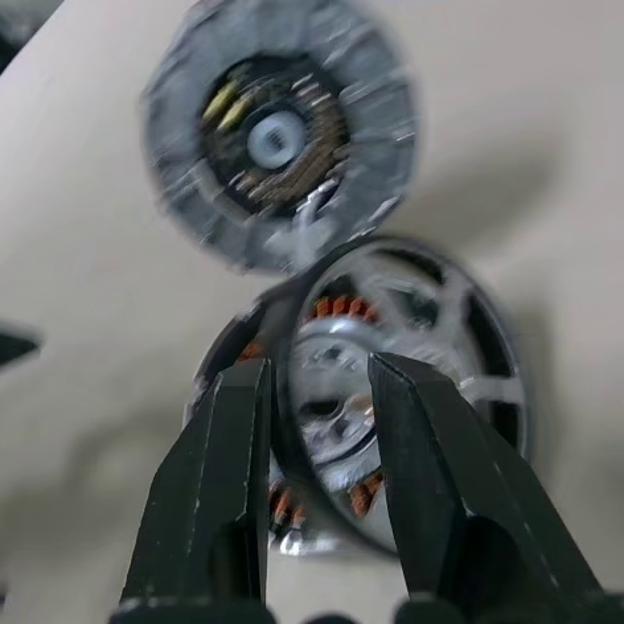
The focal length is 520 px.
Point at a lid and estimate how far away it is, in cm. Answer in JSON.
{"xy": [282, 119], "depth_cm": 15.7}
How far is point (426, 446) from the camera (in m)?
0.071
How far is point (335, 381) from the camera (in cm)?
12.3
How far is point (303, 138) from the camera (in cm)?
15.8
